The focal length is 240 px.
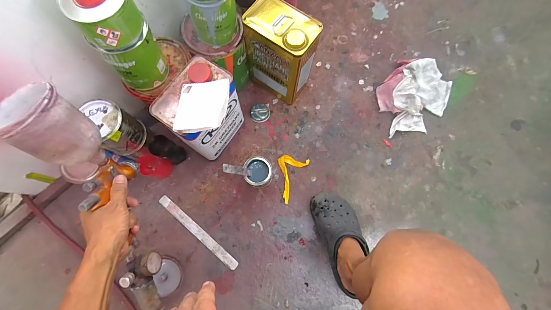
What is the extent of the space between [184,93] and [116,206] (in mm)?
241

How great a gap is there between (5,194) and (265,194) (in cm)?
74.2

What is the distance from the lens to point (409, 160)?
0.730 m

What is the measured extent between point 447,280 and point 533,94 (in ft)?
3.224

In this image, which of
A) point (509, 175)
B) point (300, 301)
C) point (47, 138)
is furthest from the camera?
point (509, 175)

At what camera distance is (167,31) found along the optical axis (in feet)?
2.048

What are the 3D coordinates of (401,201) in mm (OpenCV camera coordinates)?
(368, 138, 703)

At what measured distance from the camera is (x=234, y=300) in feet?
2.075

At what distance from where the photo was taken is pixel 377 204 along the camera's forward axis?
694mm

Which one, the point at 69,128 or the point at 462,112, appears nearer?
the point at 69,128

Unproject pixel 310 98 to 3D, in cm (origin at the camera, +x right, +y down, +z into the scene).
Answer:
(11.3, -18.5, 78.0)

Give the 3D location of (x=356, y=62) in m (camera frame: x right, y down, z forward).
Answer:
(0.279, -0.318, 0.827)

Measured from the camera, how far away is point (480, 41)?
0.860m

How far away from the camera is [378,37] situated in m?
0.862

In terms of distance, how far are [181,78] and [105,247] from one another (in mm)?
343

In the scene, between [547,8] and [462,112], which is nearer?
[462,112]

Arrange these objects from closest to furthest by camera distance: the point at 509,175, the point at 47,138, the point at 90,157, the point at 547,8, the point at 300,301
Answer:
the point at 47,138
the point at 90,157
the point at 300,301
the point at 509,175
the point at 547,8

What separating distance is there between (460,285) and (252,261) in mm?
550

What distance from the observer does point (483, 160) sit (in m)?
0.737

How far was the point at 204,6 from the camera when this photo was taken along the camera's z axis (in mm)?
492

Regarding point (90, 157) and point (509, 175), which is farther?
point (509, 175)

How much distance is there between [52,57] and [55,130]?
0.233 m

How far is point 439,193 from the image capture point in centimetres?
70.4
